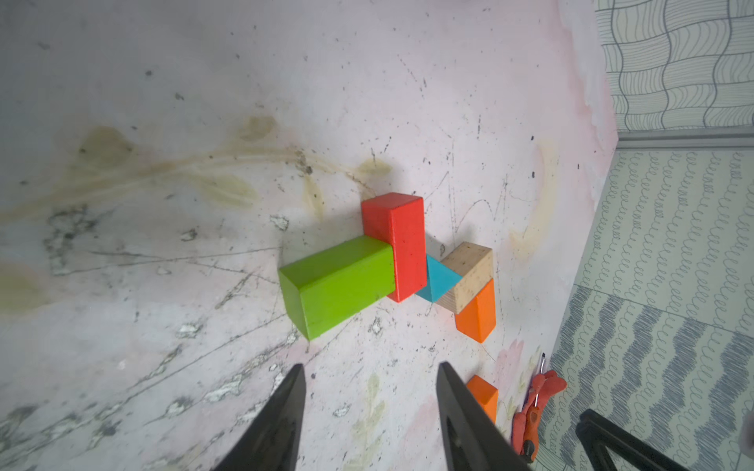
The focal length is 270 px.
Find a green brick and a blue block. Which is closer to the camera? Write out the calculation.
Green brick: pixel (341, 278), depth ≈ 13.8 cm
Blue block: pixel (443, 278), depth ≈ 20.0 cm
Compare the depths: 13.8 < 20.0
Answer: green brick
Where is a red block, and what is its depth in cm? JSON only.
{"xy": [394, 211], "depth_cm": 15.3}
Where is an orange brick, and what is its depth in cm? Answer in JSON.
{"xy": [483, 389], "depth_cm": 31.9}
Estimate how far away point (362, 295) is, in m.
0.150
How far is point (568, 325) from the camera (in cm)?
62.8
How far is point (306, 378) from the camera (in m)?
0.173
